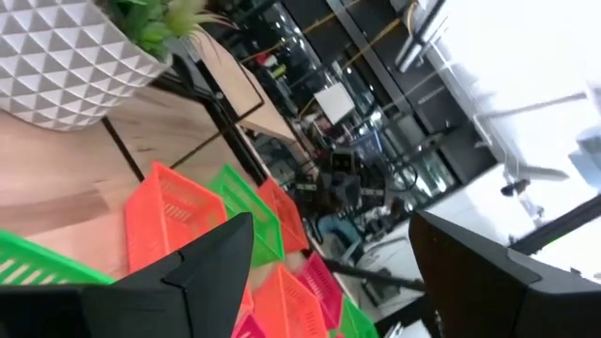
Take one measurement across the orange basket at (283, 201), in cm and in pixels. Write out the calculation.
Physical size ≈ 16.5 cm
Opposite edges: (267, 180), (299, 248)
Apparent size = √((299 − 267)² + (248 − 180)²) = 75 px
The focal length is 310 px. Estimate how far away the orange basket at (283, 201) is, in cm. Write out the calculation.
Depth = focal length × physical size ÷ apparent size = 310 × 16.5 ÷ 75 = 68.2 cm
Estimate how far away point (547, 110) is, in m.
3.010
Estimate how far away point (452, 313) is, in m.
0.080
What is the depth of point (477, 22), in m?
3.062
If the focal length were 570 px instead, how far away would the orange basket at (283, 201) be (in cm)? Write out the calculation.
Depth = focal length × physical size ÷ apparent size = 570 × 16.5 ÷ 75 = 125.4 cm
